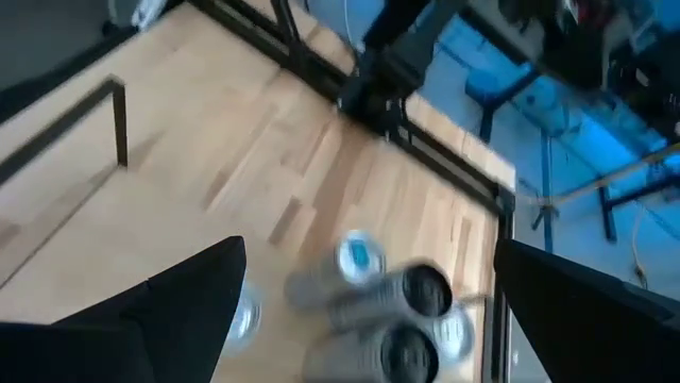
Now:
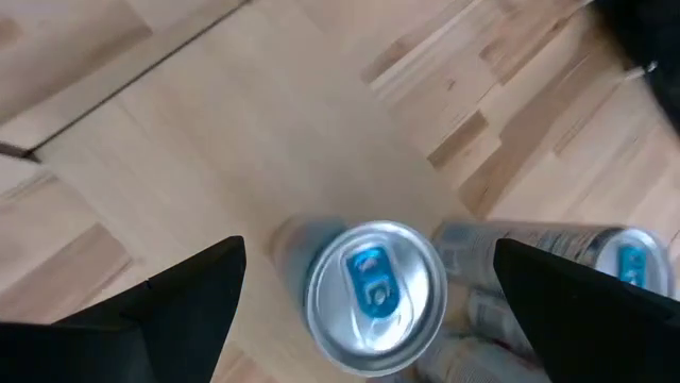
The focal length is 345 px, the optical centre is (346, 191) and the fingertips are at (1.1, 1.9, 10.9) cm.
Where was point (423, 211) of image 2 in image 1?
[272, 275]
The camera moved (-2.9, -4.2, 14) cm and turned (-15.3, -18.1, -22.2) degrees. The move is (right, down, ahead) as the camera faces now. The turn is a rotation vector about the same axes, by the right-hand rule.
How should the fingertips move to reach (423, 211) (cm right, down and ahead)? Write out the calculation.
Same point in image 1: (272, 275)
Lens distortion: small
Without the rotation = (272, 275) rotated by (15.3, 18.1, 22.2) degrees = (373, 170)
Shift in x = 373 - 423 = -50 px
Pixels from centre = 373 - 346 = 27 px
Depth = (focal length * move right - pixels from centre * move ahead) / shift = (345 * (-2.9) - 27 * 14) / (-50) = (-1000.5 - 378) / (-50) = -1378.5 / (-50) = 27.6 cm
Right of the camera = (x - centre x) * depth / focal length = (423 - 346) * 27.6 / 345 = 6.2 cm
Down from the camera = (y - centre y) * depth / focal length = (211 - 191) * 27.6 / 345 = 1.6 cm
From the fingertips = (right, down, depth) - fingertips = (6.2, 1.6, 27.6) - (1.1, 1.9, 10.9) = (5.1, -0.3, 16.7) cm
Between the fingers? no
